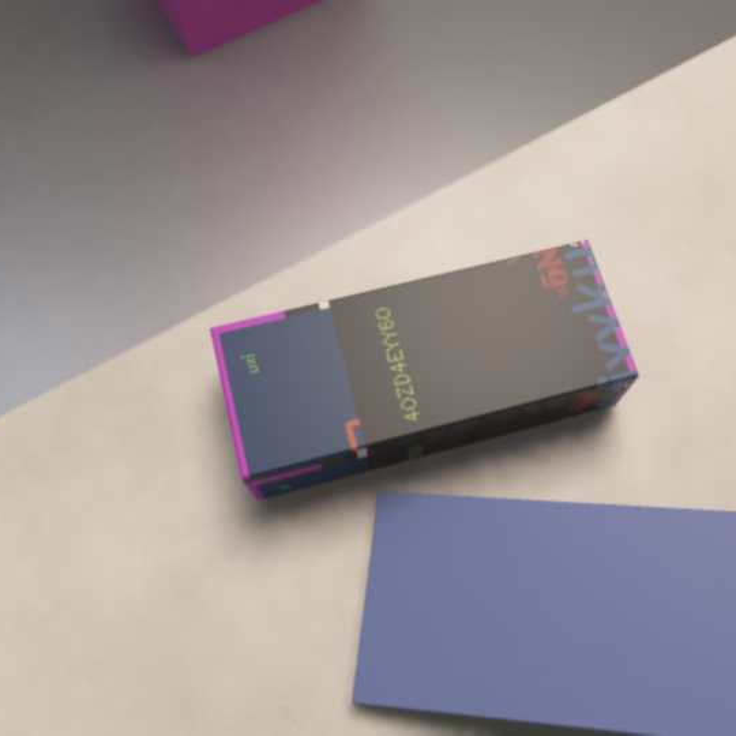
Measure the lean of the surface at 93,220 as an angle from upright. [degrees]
Approximately 90 degrees
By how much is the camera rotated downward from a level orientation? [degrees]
Approximately 70 degrees
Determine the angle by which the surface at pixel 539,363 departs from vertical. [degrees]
Approximately 90 degrees
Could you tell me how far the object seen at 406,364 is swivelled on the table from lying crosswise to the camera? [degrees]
Approximately 14 degrees
